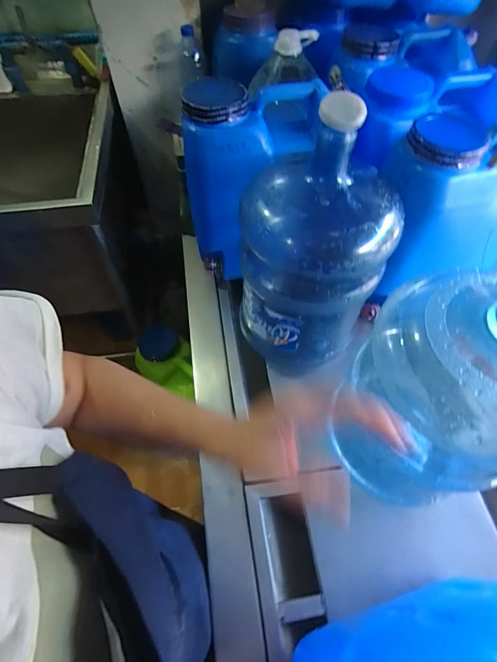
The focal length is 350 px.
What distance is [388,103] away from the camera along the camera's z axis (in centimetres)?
62.6

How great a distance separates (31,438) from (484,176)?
68.5 centimetres

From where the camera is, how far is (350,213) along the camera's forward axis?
504mm

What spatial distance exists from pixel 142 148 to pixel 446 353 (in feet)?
3.43

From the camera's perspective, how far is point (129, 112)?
100.5cm

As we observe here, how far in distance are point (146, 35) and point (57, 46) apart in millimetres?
288

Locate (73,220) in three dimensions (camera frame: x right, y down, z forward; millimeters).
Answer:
(-369, -232, 747)

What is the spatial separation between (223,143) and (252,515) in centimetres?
66.3

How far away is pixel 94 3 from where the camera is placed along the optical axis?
2.853ft

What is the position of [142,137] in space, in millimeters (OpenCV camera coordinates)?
(-313, -572, 1048)

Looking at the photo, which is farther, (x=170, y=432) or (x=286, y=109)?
(x=286, y=109)

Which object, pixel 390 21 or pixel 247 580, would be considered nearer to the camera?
pixel 247 580

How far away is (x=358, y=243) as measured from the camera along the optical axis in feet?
1.66

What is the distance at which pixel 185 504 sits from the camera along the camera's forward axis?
1.22 meters

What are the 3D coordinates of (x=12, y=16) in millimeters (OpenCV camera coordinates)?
(-607, -810, 912)

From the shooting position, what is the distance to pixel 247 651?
1.857 feet

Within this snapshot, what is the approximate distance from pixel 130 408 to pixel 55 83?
110.4cm

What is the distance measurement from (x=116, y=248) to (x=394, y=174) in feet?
3.13

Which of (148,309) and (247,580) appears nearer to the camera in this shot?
(247,580)

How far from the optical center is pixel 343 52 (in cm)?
74.7

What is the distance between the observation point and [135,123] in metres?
1.03

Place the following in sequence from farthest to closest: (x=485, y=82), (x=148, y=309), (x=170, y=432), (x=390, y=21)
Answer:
(x=148, y=309), (x=390, y=21), (x=485, y=82), (x=170, y=432)

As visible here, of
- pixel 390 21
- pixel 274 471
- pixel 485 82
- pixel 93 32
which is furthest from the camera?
pixel 93 32
